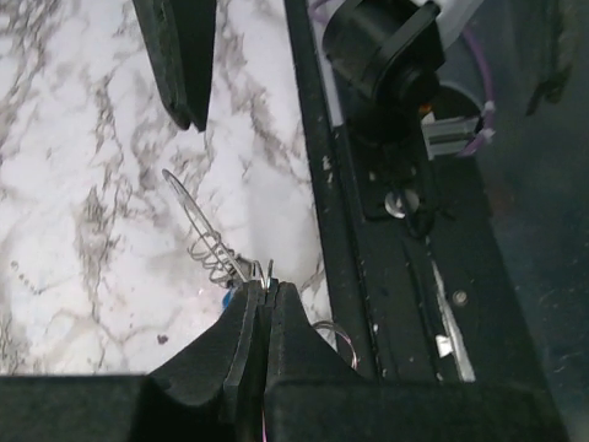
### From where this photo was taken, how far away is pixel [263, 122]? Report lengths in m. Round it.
About 0.49 m

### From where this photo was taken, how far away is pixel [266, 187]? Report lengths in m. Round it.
About 0.45 m

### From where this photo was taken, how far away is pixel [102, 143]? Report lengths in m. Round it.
About 0.48 m

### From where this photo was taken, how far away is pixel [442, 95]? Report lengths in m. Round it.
About 0.50 m

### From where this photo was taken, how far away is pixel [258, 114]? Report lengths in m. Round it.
About 0.49 m

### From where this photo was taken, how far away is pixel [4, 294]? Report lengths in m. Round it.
About 0.41 m

